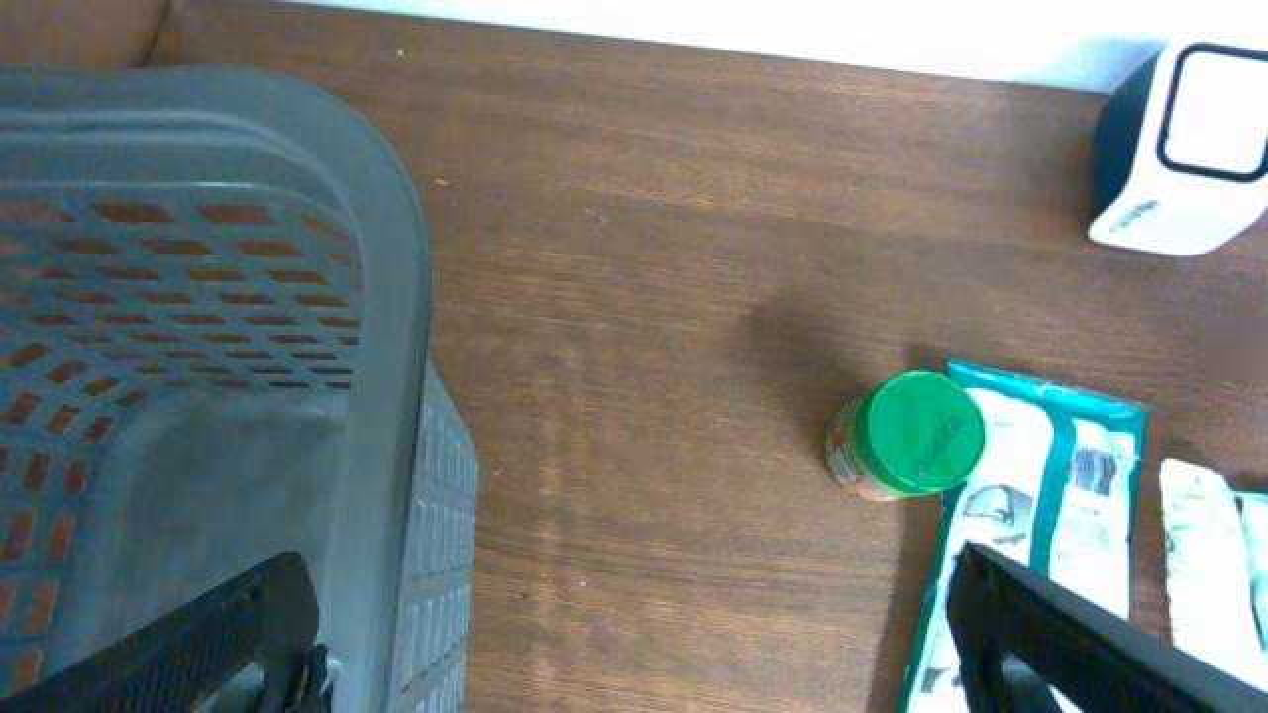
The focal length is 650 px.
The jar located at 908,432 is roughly 65 mm across.
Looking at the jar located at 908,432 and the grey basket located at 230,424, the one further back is the grey basket.
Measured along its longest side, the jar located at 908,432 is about 94 mm.
